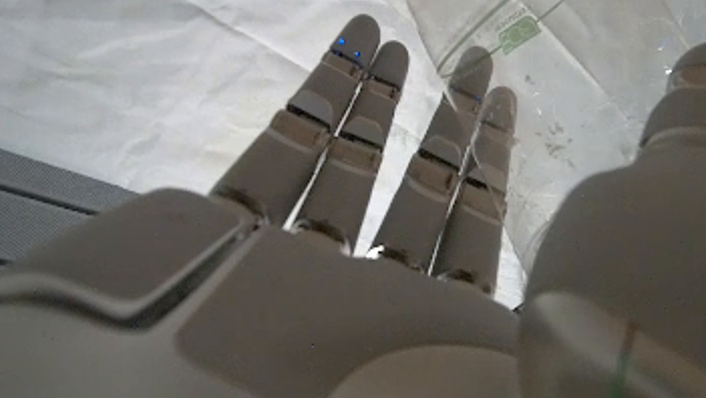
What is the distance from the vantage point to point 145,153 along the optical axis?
25.72 inches

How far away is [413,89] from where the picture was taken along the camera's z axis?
0.623 m

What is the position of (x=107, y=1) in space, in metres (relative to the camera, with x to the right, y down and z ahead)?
(-0.257, -0.199, 0.507)

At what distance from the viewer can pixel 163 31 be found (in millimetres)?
535

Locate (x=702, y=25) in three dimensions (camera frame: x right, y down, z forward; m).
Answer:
(0.539, -0.246, 0.595)

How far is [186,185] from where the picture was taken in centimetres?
70.2

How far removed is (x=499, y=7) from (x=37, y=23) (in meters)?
0.569

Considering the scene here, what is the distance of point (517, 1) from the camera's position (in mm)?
103

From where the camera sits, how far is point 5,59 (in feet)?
1.786

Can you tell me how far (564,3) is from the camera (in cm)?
9.9

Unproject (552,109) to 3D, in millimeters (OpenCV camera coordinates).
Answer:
(50, -21, 105)

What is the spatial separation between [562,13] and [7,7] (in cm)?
58.9

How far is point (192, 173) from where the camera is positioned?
2.257 feet

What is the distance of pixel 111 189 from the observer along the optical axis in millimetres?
691
